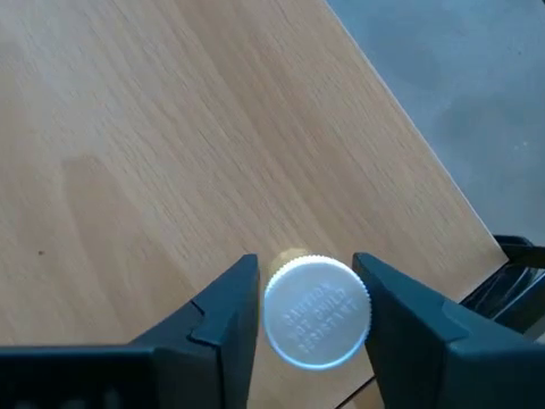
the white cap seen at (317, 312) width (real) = 1.0 in
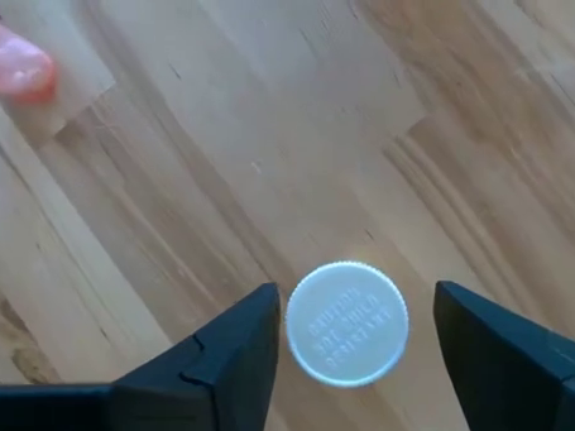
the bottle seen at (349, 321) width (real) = 1.0 in
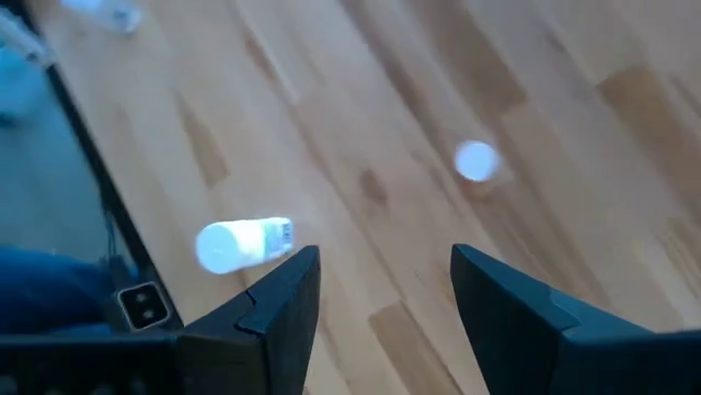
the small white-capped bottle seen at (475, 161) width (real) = 1.4 in
